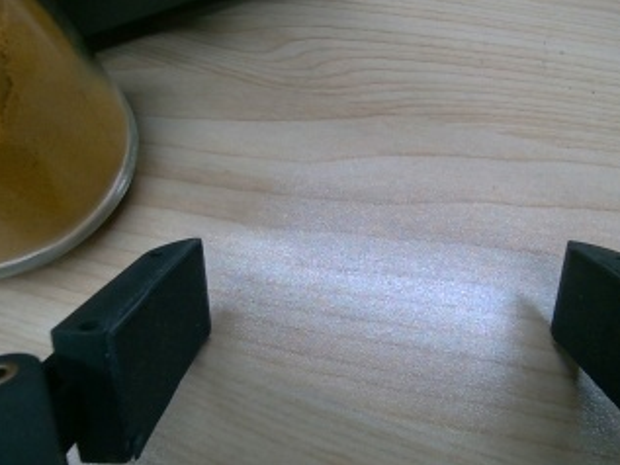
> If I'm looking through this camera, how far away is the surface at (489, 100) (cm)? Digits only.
10.3
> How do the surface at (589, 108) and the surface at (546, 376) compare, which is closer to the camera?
surface at (546, 376)
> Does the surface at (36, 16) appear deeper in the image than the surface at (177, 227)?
no
